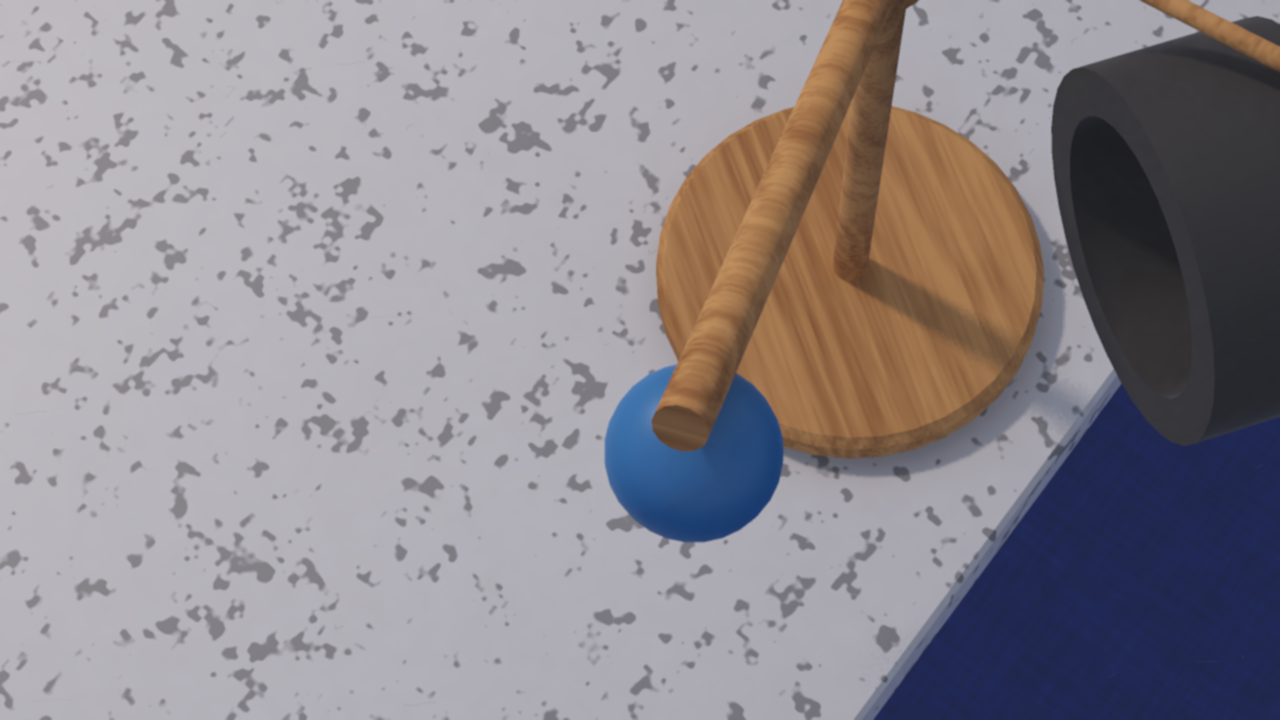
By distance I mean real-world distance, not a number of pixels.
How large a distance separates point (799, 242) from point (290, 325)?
0.176m

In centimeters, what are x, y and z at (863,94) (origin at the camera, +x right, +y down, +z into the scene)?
(6.5, -7.8, 74.7)

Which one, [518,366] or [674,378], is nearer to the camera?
[674,378]

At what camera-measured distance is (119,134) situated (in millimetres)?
904

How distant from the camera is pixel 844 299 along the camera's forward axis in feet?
2.813

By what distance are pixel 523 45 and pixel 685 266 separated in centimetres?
11.2

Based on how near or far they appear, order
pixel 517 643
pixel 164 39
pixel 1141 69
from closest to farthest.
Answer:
pixel 1141 69 → pixel 517 643 → pixel 164 39

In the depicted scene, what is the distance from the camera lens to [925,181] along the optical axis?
2.871 feet

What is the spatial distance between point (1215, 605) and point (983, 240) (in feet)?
2.201

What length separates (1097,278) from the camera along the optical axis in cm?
69.5

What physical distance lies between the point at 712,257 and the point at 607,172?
0.184ft

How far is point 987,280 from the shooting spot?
2.820 ft

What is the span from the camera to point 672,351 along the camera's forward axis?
2.841ft

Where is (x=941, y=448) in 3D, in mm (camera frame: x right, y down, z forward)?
(101, 30, 850)

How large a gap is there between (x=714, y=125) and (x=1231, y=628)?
69.0 cm

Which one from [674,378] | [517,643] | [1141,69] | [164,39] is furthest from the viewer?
[164,39]

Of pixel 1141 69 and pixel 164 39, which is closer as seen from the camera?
pixel 1141 69

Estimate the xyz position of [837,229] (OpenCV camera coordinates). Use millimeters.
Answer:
(65, -43, 836)

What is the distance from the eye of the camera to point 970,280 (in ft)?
2.820

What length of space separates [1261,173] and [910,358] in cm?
24.8

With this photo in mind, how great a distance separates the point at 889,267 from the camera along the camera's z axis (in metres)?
0.862

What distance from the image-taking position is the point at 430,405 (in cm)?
85.9
